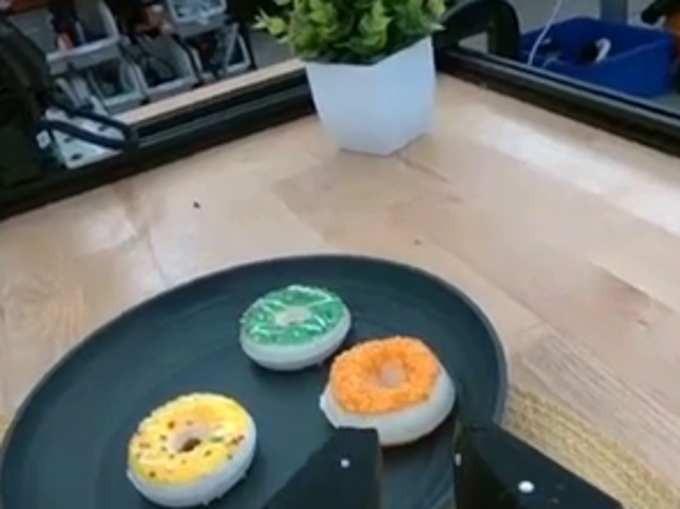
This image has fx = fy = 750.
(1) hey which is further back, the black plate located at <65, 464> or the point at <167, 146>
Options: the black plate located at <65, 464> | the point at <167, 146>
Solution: the point at <167, 146>
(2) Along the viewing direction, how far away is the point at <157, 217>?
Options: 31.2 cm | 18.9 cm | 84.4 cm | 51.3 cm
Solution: 51.3 cm
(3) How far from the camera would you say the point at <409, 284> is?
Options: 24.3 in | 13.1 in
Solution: 13.1 in
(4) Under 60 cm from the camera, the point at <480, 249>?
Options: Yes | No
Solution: Yes
